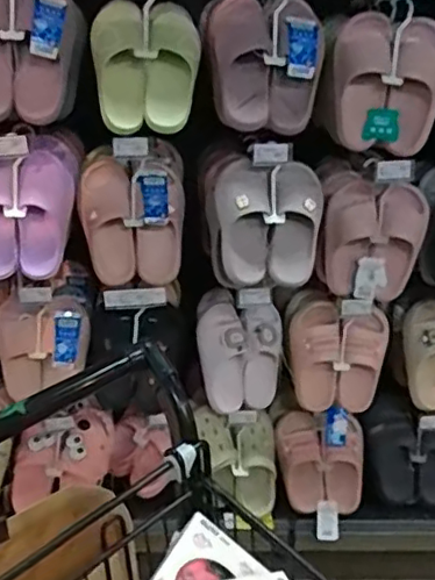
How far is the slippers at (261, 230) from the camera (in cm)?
136.7
